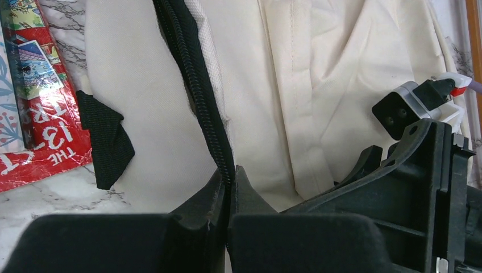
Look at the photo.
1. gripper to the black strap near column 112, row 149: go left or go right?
From what I can see, left.
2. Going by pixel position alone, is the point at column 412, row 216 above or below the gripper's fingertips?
The point at column 412, row 216 appears below the gripper's fingertips in the camera image.
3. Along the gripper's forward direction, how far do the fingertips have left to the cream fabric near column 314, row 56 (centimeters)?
Something like 13.9 cm.
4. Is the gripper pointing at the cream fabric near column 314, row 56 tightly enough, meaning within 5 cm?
No
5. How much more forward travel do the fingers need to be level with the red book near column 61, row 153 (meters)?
Approx. 0.037 m.
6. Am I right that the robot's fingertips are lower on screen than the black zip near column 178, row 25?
Yes.
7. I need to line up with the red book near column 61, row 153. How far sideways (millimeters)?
Just about 139 mm left.
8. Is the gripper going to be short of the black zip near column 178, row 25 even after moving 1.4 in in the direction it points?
No
